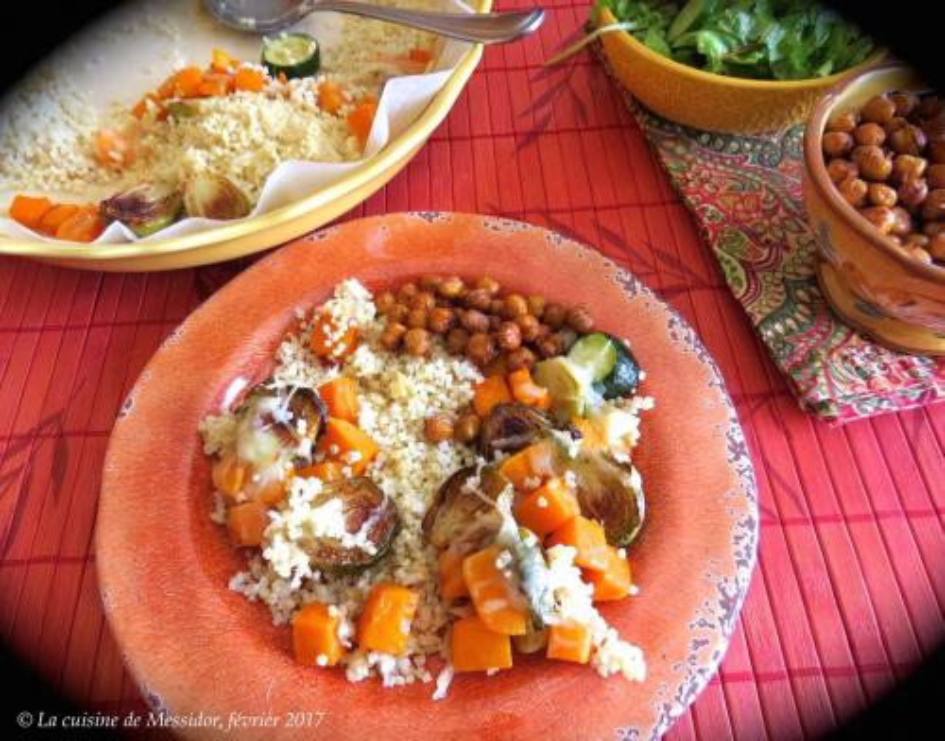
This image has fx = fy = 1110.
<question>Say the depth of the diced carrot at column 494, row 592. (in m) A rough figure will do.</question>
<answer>0.40</answer>
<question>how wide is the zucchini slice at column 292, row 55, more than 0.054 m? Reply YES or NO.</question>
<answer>NO</answer>
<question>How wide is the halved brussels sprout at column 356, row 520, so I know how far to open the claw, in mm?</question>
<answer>34</answer>
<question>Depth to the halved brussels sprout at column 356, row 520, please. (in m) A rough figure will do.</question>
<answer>0.43</answer>
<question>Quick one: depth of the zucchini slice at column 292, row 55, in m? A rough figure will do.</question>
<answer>0.59</answer>
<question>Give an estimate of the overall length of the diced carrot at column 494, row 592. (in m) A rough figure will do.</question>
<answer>0.03</answer>
